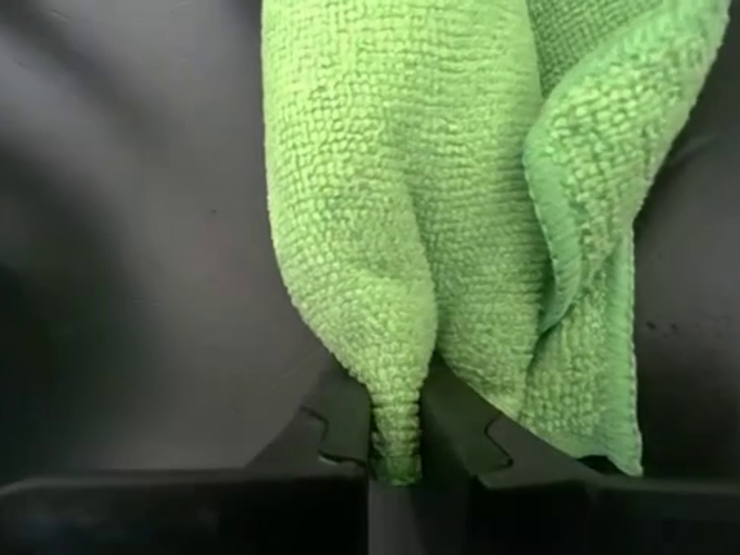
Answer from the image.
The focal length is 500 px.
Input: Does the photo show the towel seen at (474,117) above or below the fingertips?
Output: Above.
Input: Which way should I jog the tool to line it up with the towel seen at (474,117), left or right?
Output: Right.
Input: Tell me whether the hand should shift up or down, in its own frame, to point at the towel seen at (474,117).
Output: Up.
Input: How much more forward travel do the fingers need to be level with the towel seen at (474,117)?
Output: About 0.009 m.
